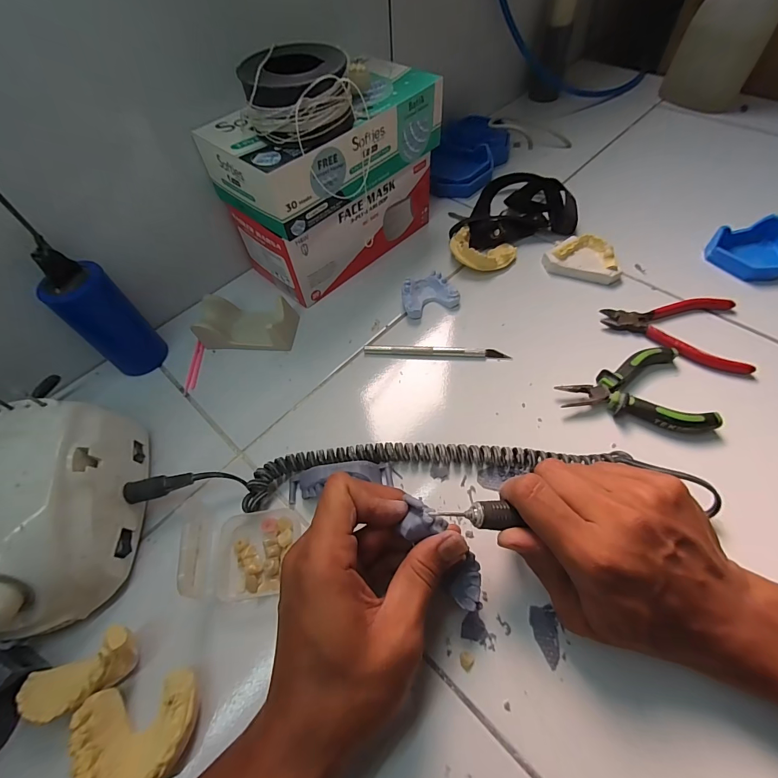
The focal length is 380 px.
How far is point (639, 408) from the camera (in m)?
0.310
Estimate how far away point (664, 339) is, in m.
0.361
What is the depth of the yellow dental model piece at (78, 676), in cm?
23.0
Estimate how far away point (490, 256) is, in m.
0.414
